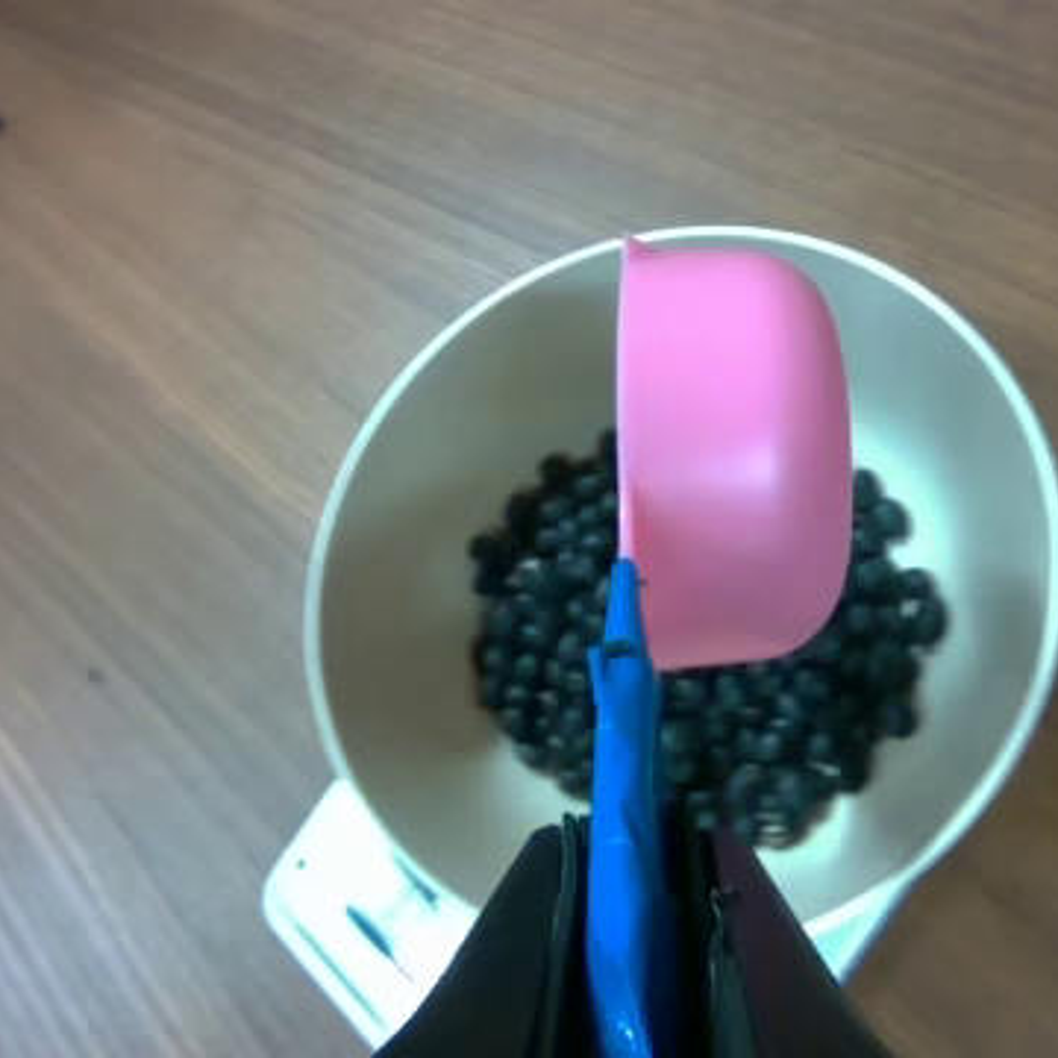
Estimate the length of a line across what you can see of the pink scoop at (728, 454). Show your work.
Real size ≈ 3.5 cm
Edges: (618, 454), (850, 454)
Size in pixels = 850 - 618 = 232 px
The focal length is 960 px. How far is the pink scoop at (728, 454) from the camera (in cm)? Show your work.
Distance from the camera = focal length · real size / size in pixels = 960 · 3.5 / 232 = 14.5 cm
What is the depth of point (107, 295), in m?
0.45
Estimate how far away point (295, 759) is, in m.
0.33
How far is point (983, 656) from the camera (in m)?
0.22
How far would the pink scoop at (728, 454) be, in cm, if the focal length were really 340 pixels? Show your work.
Distance from the camera = focal length · real size / size in pixels = 340 · 3.5 / 232 = 5.1 cm
